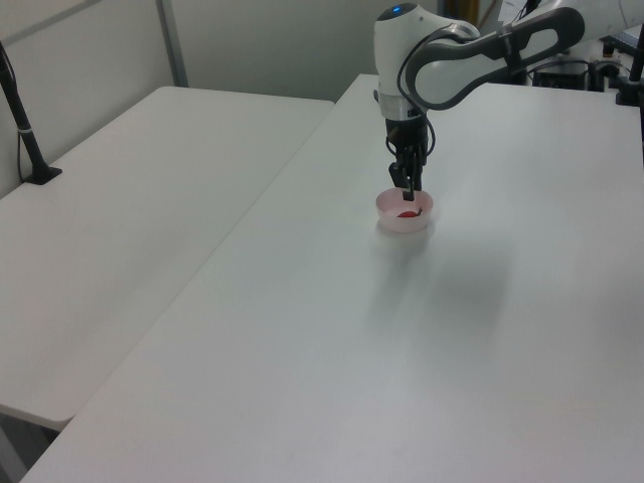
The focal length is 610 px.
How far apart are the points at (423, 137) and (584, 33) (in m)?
0.328
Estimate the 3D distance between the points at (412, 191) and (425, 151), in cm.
8.6
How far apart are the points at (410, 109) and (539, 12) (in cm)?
26.8
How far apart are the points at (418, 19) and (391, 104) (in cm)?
14.5
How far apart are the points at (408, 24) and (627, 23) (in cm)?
31.6
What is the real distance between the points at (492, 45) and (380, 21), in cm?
20.4
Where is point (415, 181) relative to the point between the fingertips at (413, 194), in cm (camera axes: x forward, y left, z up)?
-0.1, -0.4, 2.6
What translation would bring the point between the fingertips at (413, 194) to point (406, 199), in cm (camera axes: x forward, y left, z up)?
-2.2, 1.7, -1.1
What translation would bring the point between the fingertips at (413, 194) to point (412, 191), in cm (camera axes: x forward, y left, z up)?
-3.3, 0.7, 0.3
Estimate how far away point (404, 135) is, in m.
1.094
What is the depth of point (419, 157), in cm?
116.3
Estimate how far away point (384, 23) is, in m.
0.986
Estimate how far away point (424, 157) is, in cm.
119.6
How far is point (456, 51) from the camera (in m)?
0.897
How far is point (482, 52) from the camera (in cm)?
88.4
